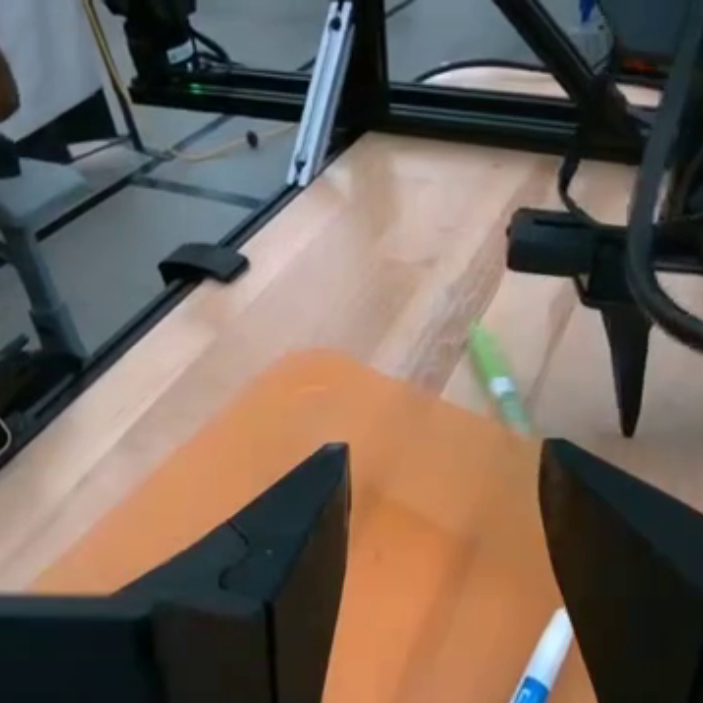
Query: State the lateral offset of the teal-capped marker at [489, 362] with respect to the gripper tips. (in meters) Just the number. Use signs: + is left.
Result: -0.049
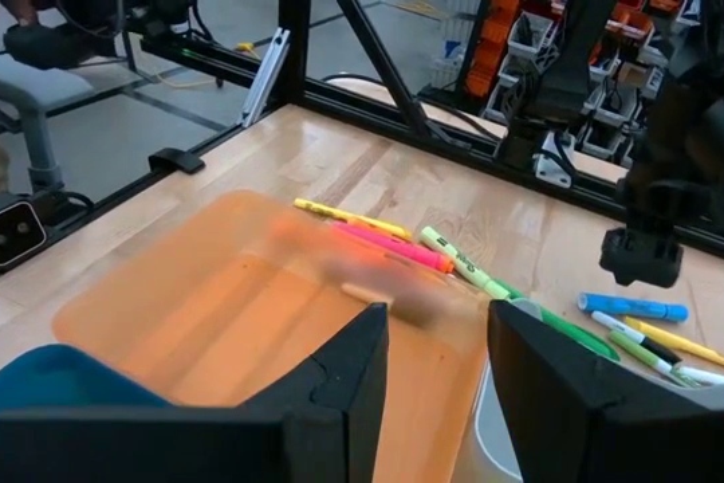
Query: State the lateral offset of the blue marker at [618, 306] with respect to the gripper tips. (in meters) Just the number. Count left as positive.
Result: -0.222
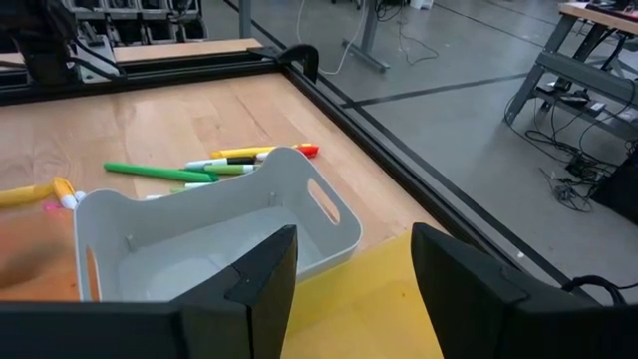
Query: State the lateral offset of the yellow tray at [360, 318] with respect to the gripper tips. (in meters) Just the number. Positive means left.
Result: -0.025
